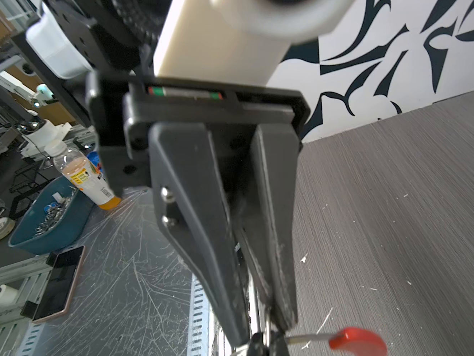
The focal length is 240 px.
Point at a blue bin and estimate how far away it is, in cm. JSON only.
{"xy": [66, 231], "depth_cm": 61.1}
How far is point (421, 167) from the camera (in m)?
0.529
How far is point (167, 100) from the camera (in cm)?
9.7
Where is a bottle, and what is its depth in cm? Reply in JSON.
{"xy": [71, 161], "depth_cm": 58.9}
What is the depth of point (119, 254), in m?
0.578
